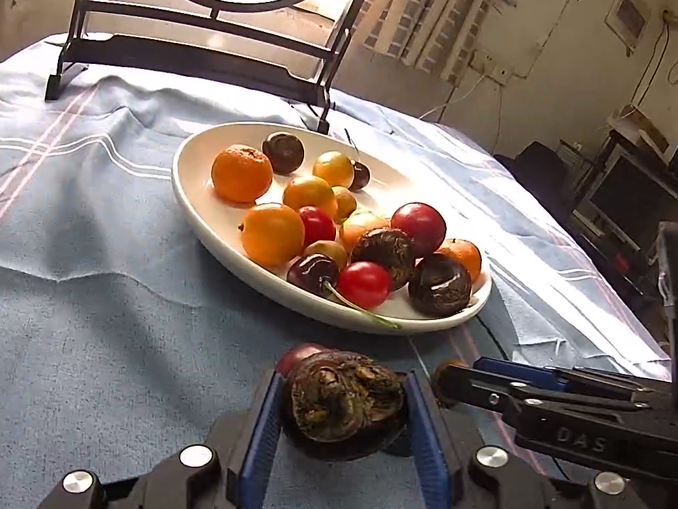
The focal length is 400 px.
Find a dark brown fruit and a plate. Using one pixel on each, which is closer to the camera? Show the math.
Dark brown fruit: pixel (387, 247), depth ≈ 24.8 cm
Plate: pixel (228, 253), depth ≈ 19.6 cm
Compare the depths: 19.6 < 24.8
Closer: plate
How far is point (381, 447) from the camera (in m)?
0.114
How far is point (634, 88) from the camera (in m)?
1.371
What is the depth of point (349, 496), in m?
0.157
